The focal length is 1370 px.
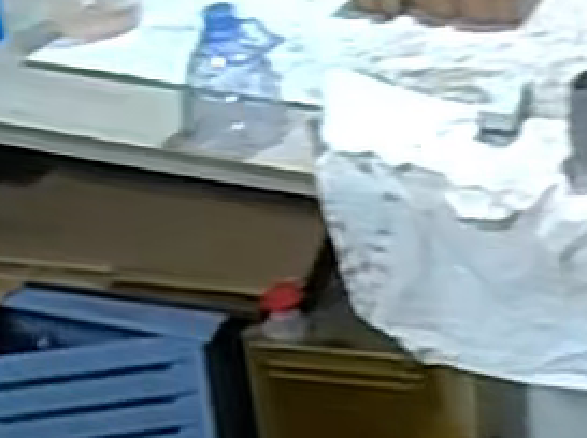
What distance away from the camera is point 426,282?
1174mm

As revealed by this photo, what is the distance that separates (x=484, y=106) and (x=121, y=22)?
455 mm

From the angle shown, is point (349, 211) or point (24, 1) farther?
point (24, 1)

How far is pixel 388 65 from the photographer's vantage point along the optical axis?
137.1 centimetres

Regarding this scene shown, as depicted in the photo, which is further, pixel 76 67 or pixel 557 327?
pixel 76 67

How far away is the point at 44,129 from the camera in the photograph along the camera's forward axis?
1379mm

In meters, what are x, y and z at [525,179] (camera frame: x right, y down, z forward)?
(0.192, -0.033, 1.130)

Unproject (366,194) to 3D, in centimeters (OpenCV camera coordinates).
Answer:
(6.2, -2.1, 116.8)

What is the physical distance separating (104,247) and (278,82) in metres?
0.36

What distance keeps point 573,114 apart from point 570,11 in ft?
1.07

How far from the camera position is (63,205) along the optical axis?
5.056 feet

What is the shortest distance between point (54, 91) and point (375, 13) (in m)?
0.35

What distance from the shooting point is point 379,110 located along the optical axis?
124.8 centimetres

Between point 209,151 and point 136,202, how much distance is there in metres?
0.28

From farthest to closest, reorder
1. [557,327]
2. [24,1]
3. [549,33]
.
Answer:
[24,1], [549,33], [557,327]

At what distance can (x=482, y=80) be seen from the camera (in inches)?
51.25

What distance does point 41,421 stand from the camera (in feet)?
5.18

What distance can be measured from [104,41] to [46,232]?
0.771 ft

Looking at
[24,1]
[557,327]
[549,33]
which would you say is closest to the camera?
[557,327]

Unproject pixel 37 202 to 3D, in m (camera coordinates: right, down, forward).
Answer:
(-0.290, -0.018, 1.556)

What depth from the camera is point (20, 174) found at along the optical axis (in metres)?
1.54

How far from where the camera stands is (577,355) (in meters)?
1.14

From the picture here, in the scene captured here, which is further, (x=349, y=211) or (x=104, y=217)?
(x=104, y=217)
